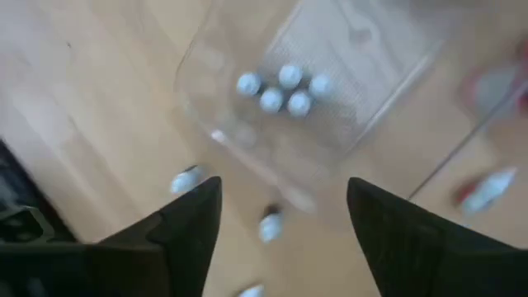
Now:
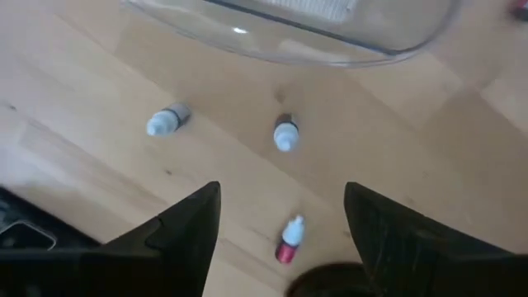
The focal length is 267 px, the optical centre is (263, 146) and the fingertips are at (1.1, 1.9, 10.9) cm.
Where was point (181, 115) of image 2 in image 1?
[197, 177]
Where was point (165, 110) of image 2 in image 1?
[186, 171]
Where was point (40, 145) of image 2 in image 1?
[76, 152]
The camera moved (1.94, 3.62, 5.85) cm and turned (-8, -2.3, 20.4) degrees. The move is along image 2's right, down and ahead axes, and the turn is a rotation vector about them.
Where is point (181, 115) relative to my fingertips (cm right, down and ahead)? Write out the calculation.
Match in image 1: (197, 177)
Lens distortion: small
Without the rotation = (197, 177) rotated by (8, 2.3, -20.4) degrees = (217, 159)
Disparity in y = 159 − 115 = 44 px
Pixels from centre = 159 − 146 = 13 px
Depth = (focal length × move down − pixels from centre × move ahead) ÷ disparity = (267 × 3.62 − 13 × 5.85) ÷ 44 = (966.54 − 76.05) ÷ 44 = 890.49 ÷ 44 = 20.2 cm
Right of the camera = (x − centre x) × depth ÷ focal length = (181 − 263) × 20.2 ÷ 267 = -6.2 cm
Down from the camera = (y − centre y) × depth ÷ focal length = (115 − 146) × 20.2 ÷ 267 = -2.3 cm
From the fingertips = (right, down, depth) − fingertips = (-6.2, -2.3, 20.2) − (1.1, 1.9, 10.9) = (-7.3, -4.2, 9.3) cm
Between the fingers? no
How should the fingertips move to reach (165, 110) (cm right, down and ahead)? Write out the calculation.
Match in image 1: (186, 171)
Lens distortion: small
Without the rotation = (186, 171) rotated by (8, 2.3, -20.4) degrees = (205, 157)
Disparity in y = 157 − 110 = 47 px
Pixels from centre = 157 − 146 = 11 px
Depth = (focal length × move down − pixels from centre × move ahead) ÷ disparity = (267 × 3.62 − 11 × 5.85) ÷ 47 = (966.54 − 64.35) ÷ 47 = 902.19 ÷ 47 = 19.2 cm
Right of the camera = (x − centre x) × depth ÷ focal length = (165 − 263) × 19.2 ÷ 267 = -7.0 cm
Down from the camera = (y − centre y) × depth ÷ focal length = (110 − 146) × 19.2 ÷ 267 = -2.6 cm
From the fingertips = (right, down, depth) − fingertips = (-7.0, -2.6, 19.2) − (1.1, 1.9, 10.9) = (-8.1, -4.5, 8.3) cm
Between the fingers? no
